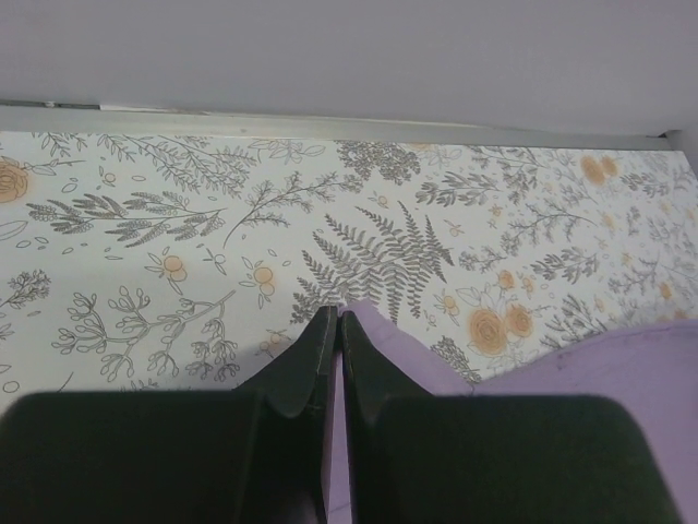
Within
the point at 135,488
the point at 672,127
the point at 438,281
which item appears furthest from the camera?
the point at 672,127

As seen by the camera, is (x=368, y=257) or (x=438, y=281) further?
(x=438, y=281)

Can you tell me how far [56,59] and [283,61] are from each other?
142 millimetres

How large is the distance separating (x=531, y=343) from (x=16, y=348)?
1.212ft

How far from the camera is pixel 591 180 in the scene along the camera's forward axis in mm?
501

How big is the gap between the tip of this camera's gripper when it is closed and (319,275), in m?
0.158

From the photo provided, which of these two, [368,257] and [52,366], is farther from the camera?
[368,257]

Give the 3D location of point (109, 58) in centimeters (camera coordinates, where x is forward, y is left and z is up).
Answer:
(26.6, 14.5, 13.0)

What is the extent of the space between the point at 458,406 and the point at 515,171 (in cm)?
46.0

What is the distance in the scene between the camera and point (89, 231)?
0.825 ft

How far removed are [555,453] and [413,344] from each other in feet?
0.969

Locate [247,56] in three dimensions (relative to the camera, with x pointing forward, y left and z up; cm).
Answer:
(29.3, 6.4, 14.4)

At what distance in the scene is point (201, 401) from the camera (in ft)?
0.108

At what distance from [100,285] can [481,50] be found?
1.096 ft

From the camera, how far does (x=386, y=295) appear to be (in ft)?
1.068

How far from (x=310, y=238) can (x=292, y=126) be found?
10.1 cm

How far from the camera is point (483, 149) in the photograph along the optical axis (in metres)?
0.434

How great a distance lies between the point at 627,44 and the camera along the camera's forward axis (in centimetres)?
39.4

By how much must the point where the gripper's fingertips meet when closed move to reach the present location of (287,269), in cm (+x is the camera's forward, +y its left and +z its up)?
(14.9, 3.5, 1.6)

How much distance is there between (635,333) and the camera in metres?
0.435

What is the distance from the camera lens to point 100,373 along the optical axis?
230 millimetres

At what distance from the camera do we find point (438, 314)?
1.118 feet

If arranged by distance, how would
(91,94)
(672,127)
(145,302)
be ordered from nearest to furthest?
(145,302) < (91,94) < (672,127)

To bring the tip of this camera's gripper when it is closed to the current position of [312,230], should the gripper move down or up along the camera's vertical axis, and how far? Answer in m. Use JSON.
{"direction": "up", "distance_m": 0.044}

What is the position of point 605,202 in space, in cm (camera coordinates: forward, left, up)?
(49.9, -31.2, 7.5)

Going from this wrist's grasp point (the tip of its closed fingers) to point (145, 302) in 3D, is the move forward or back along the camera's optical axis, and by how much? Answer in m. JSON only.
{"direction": "forward", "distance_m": 0.102}

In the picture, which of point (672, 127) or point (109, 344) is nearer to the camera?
point (109, 344)
